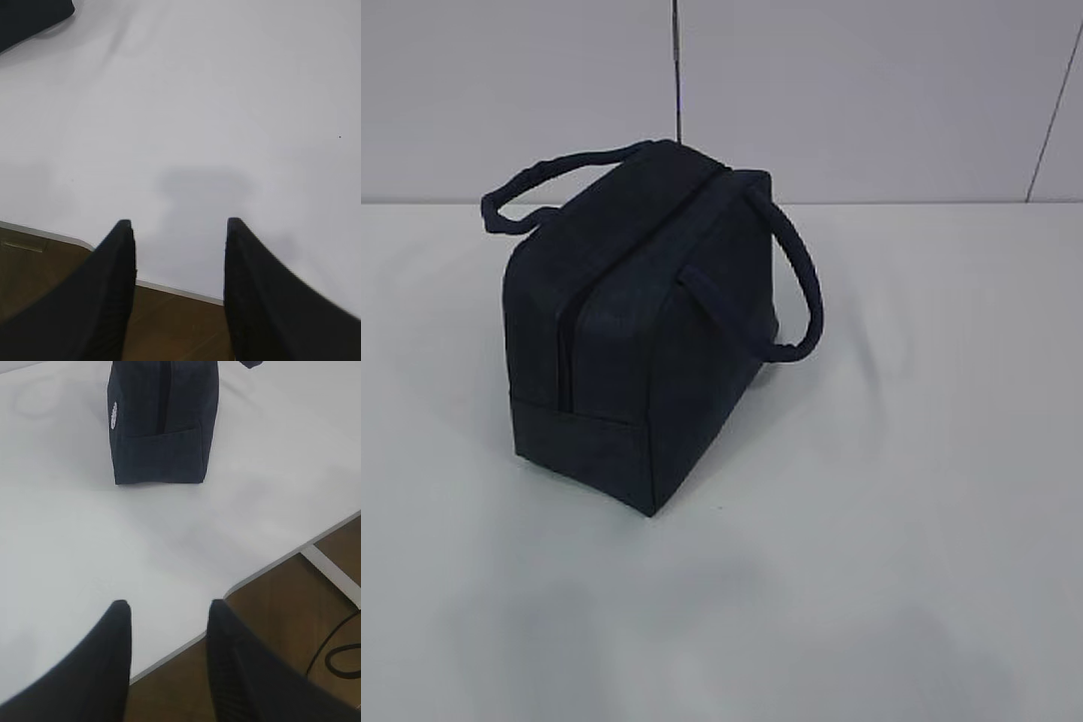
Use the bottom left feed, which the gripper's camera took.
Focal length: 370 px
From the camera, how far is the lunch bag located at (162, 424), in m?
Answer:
0.429 m
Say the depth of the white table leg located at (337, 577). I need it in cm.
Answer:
125.6 cm
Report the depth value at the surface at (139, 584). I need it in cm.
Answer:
42.3 cm
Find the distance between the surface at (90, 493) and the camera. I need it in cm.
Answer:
50.7 cm
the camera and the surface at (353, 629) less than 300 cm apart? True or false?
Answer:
true
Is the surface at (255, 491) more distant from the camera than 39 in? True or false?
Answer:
false
